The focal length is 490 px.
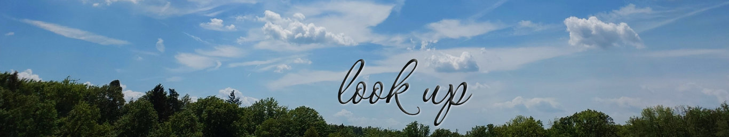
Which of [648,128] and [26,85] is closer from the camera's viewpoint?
[26,85]

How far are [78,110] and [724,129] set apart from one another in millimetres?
80742

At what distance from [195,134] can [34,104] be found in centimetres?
1909

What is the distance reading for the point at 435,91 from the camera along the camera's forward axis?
35.8m

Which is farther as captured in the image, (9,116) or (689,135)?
(689,135)

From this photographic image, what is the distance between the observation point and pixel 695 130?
72562 mm

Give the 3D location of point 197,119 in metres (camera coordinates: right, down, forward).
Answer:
(-24.76, 7.46, 73.19)

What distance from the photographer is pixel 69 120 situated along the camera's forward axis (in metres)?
56.2

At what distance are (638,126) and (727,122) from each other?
13217 millimetres

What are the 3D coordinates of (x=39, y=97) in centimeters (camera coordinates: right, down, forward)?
(-3983, 356, 6056)

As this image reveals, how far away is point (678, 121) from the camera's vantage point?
74875 millimetres

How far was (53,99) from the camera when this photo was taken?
71562 mm

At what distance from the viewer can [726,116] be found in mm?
67500

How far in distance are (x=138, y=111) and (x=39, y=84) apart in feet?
63.4

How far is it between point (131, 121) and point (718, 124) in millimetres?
78827

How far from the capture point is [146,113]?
6388 cm

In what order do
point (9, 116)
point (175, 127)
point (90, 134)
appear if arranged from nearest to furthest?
1. point (9, 116)
2. point (90, 134)
3. point (175, 127)

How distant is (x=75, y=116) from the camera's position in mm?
55719

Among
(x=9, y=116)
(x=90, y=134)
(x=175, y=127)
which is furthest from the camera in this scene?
(x=175, y=127)

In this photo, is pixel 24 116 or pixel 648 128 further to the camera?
pixel 648 128

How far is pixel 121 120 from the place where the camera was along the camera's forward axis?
64.6 metres

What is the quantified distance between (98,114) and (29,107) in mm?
12871

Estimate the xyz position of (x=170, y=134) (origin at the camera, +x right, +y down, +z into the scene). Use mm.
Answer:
(-24549, 8273, 62594)
